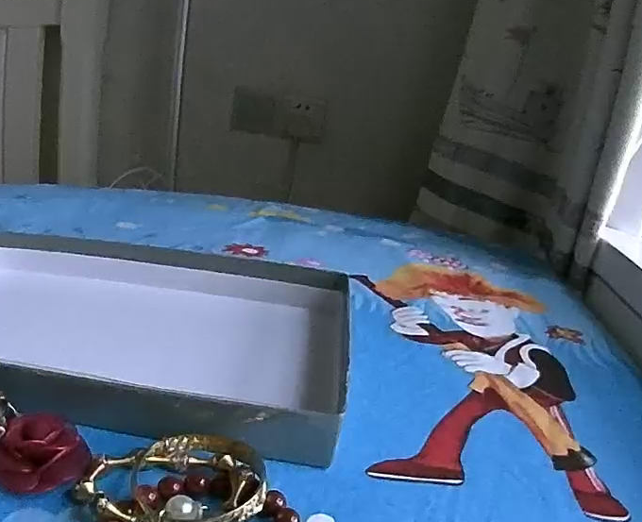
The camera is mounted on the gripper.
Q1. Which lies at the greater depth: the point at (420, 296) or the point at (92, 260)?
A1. point at (420, 296)

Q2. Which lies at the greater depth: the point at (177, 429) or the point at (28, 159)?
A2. point at (28, 159)

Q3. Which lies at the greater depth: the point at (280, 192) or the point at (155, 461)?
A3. point at (280, 192)

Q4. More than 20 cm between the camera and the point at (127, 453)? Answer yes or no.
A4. Yes.

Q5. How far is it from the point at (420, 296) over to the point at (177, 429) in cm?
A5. 27.7

